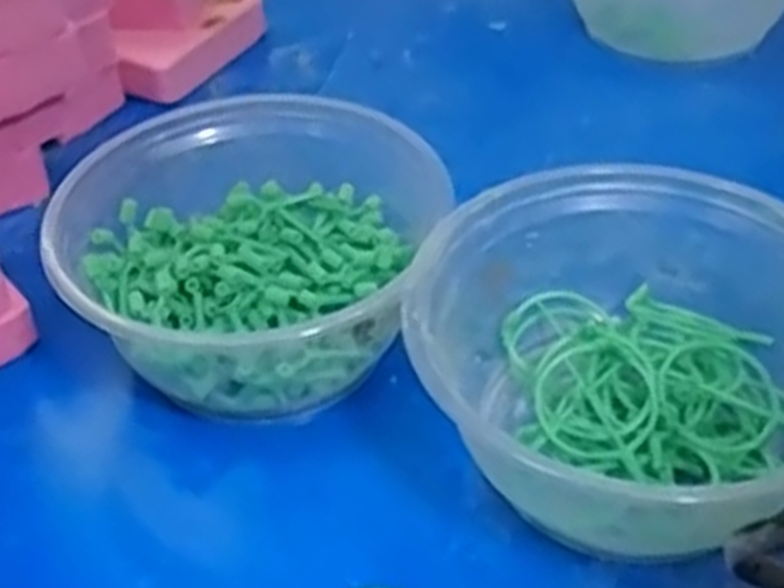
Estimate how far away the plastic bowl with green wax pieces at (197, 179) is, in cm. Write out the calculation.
Edges: (45, 208), (451, 208)
True size ≈ 14.6 cm
Size in pixels = 451 - 45 = 406 px
Focal length ≈ 1100 px
Distance from the camera = focal length · true size / size in pixels = 1100 · 14.6 / 406 = 39.6 cm
